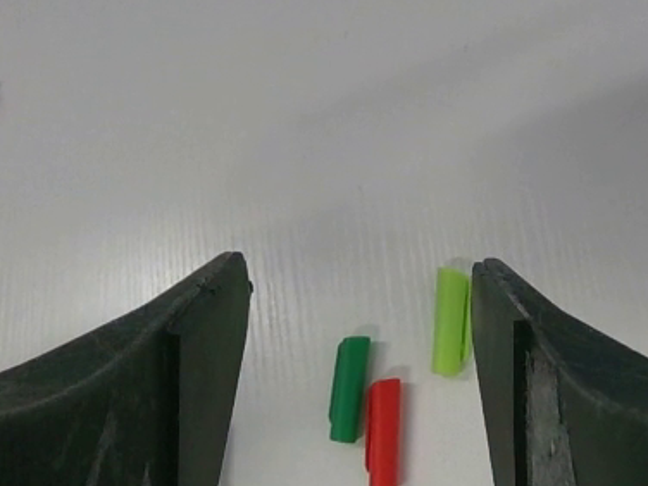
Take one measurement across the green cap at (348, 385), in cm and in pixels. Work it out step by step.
Real span ≈ 4.1 cm
Edge pixels: (341, 442), (355, 336)
Span in pixels = √((355 - 341)² + (442 - 336)²) = 107 px
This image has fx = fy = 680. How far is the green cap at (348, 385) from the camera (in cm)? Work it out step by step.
Distance from the camera = focal length × real span / span in pixels = 680 × 4.1 / 107 = 26.1 cm
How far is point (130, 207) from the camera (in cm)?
34.0
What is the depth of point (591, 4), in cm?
29.7
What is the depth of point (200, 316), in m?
0.11
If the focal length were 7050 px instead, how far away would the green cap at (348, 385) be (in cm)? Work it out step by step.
Distance from the camera = focal length × real span / span in pixels = 7050 × 4.1 / 107 = 270.1 cm
